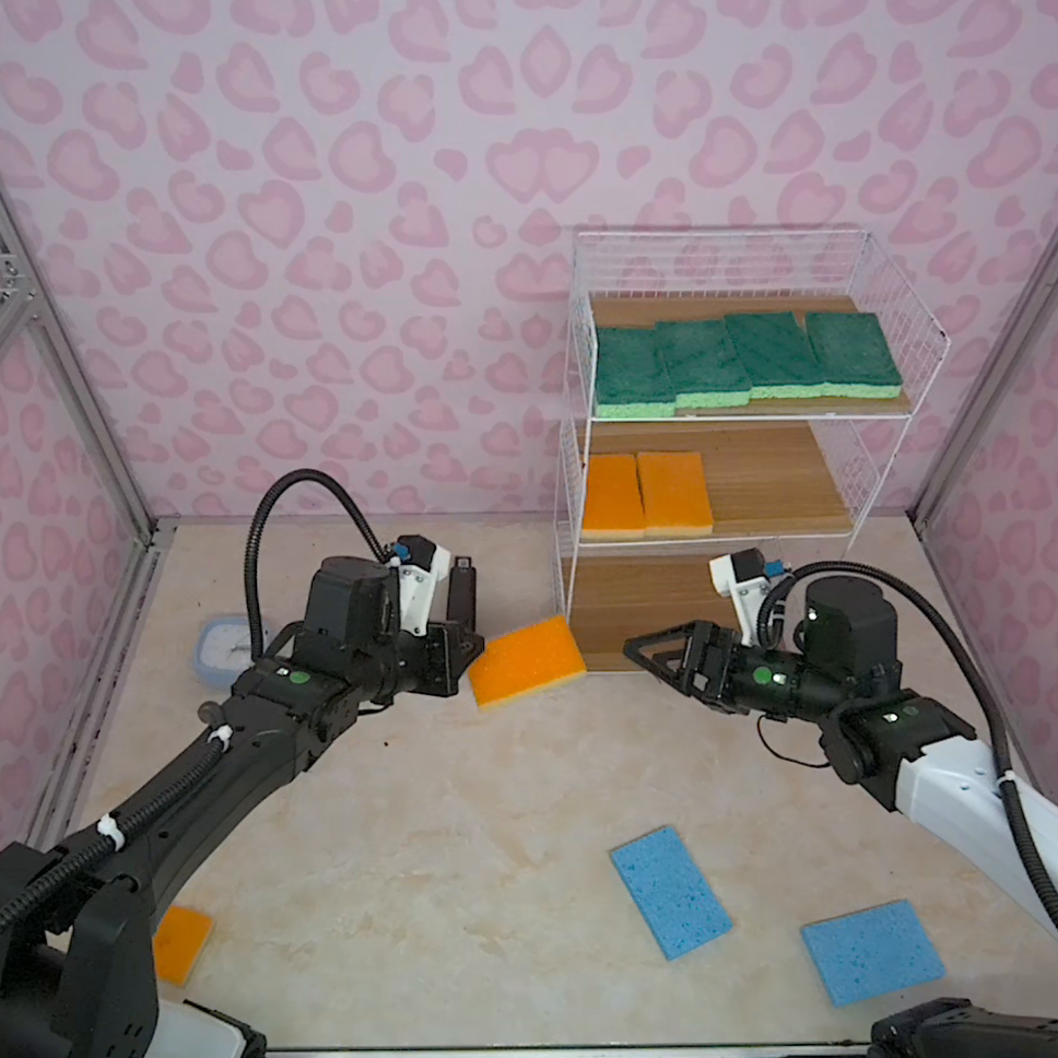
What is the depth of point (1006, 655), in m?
1.094
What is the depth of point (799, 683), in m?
0.682
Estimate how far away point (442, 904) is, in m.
0.871
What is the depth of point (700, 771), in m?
0.969
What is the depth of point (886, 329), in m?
0.786
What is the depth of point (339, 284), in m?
0.983
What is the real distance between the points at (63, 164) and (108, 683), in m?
0.617
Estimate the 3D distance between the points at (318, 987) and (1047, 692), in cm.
92.7
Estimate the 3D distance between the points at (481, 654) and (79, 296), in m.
0.659
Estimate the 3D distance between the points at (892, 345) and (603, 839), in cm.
58.8
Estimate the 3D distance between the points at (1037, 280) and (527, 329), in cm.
60.5
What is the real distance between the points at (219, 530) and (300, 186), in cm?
52.4
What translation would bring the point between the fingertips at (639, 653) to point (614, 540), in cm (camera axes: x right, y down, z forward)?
-1.2, -11.3, 8.1
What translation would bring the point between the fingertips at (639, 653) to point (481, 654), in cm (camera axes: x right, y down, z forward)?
-15.4, 0.4, 3.9
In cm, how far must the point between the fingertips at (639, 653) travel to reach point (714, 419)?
22.9
